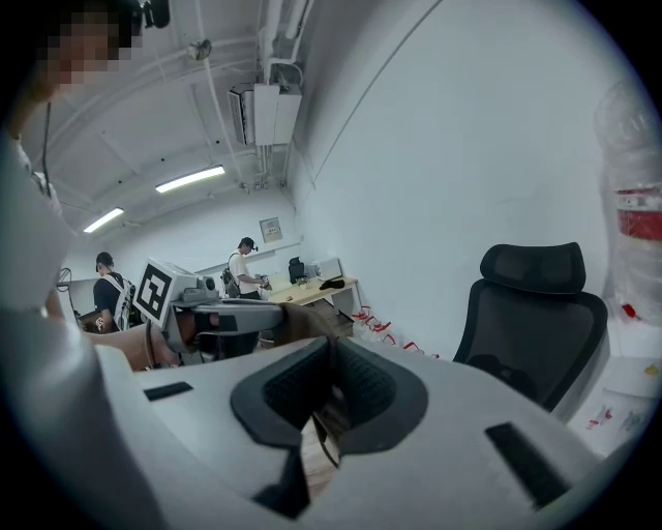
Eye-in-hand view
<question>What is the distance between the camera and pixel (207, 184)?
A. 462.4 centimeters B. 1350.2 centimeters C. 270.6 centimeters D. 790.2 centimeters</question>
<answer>C</answer>
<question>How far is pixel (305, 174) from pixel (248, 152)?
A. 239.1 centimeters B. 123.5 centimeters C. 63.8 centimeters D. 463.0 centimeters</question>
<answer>B</answer>
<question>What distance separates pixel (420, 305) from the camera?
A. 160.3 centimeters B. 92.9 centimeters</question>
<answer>B</answer>
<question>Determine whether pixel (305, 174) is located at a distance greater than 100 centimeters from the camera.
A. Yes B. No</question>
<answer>A</answer>
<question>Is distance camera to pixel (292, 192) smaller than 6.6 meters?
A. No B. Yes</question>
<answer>B</answer>
